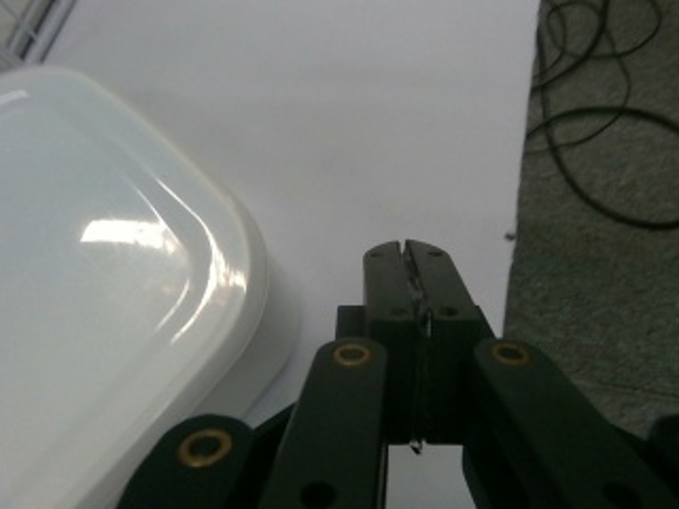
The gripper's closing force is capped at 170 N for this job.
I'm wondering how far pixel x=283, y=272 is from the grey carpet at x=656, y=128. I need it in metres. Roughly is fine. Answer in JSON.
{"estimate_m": 1.06}
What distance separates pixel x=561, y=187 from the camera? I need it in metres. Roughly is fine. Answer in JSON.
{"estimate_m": 0.92}
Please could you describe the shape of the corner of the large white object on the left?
Its corner is smoothly rounded.
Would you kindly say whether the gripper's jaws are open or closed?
The gripper's jaws are closed.
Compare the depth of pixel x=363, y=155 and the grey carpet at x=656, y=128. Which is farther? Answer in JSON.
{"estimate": "grey carpet at x=656, y=128"}
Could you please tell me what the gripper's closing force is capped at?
The closing force is capped at 170 N.
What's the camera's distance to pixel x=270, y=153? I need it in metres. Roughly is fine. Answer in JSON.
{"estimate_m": 0.20}
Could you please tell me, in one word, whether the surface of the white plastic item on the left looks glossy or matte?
Glossy
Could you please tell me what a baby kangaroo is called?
A joey
